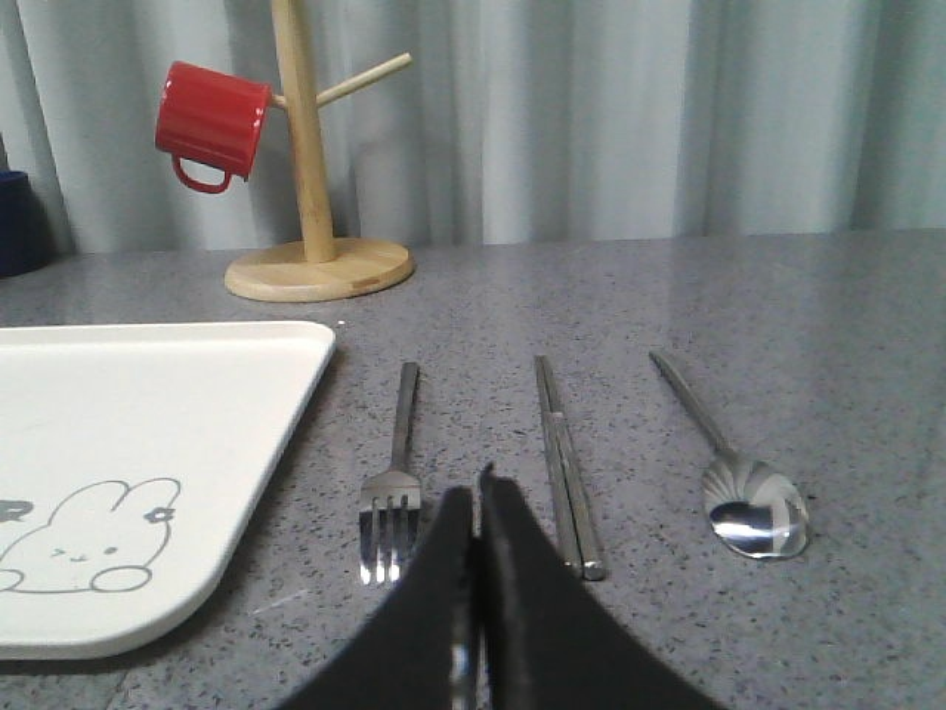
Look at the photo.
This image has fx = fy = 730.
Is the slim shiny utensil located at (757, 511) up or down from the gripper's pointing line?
Down.

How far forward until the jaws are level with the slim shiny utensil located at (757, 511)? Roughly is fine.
14 centimetres.

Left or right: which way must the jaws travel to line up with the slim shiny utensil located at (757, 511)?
Right.

